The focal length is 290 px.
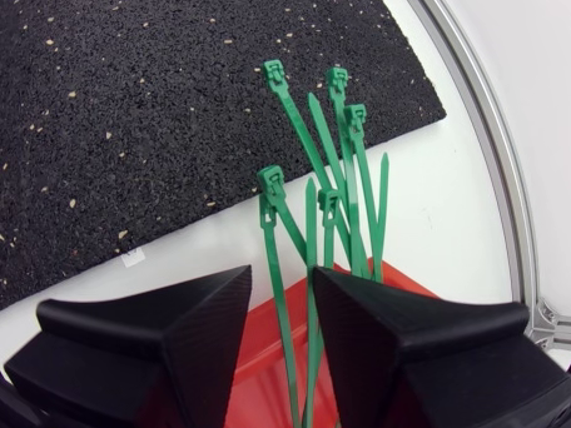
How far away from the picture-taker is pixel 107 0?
0.14 m

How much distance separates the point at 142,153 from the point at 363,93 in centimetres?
17.5

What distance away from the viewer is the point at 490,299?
11.63 inches

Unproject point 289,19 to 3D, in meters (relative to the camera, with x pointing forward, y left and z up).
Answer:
(0.194, -0.004, 0.159)

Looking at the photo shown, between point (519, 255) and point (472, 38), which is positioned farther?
point (519, 255)

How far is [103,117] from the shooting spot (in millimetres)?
143

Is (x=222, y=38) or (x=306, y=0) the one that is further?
(x=306, y=0)

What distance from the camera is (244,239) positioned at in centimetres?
18.4

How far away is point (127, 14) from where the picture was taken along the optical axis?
147 mm

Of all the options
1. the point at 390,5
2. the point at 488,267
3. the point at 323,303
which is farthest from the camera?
the point at 488,267

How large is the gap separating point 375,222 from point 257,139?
0.313ft

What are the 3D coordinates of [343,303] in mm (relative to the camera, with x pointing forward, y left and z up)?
(72, -15, -24)

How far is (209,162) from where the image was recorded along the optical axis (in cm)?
16.8

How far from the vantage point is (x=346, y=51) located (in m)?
0.21

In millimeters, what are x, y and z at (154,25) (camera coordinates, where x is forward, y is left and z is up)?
(155, 95, 133)

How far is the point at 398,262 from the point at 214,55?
0.22 metres

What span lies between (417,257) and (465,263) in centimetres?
8.7

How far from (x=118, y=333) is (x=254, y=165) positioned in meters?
0.15

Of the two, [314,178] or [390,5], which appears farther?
[390,5]

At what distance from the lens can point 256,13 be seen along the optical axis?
0.18 m

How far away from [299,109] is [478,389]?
0.629 ft

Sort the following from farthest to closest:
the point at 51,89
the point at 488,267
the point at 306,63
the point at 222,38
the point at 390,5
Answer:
the point at 488,267 > the point at 390,5 > the point at 306,63 > the point at 222,38 > the point at 51,89

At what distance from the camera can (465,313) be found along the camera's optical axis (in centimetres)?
4.6
